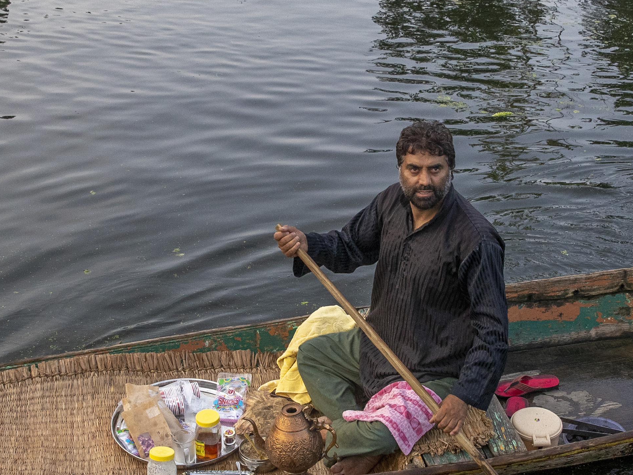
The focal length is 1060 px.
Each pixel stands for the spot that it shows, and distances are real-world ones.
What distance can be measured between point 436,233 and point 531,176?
3.17 meters

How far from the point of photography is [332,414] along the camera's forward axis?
4.65 m

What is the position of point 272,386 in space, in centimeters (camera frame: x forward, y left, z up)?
(493, 20, -68)

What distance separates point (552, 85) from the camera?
9.07 m

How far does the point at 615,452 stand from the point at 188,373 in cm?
202

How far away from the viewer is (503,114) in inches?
333

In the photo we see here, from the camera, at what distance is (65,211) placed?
23.1ft

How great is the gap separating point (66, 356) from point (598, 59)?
20.9 ft

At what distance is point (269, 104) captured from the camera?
880 cm

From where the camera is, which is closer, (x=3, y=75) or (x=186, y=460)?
(x=186, y=460)

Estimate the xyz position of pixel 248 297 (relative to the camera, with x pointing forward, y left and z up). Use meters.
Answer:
(6.10, 0.38, -0.34)

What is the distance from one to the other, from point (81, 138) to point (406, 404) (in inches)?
175

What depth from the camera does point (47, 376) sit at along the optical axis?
4.99m

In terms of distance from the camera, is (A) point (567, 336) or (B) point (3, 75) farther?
(B) point (3, 75)

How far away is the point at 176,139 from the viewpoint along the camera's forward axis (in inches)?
321

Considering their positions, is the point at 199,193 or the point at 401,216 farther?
the point at 199,193

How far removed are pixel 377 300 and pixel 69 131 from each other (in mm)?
4274

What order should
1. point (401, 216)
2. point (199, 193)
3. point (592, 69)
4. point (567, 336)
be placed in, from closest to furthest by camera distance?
point (401, 216) → point (567, 336) → point (199, 193) → point (592, 69)

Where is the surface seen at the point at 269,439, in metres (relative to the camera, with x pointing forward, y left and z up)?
(4.54, 0.20, -0.85)

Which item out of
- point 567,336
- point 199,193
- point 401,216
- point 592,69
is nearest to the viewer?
point 401,216

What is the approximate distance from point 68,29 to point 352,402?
23.6ft

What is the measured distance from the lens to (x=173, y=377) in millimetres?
5179

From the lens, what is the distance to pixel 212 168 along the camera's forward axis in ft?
25.1
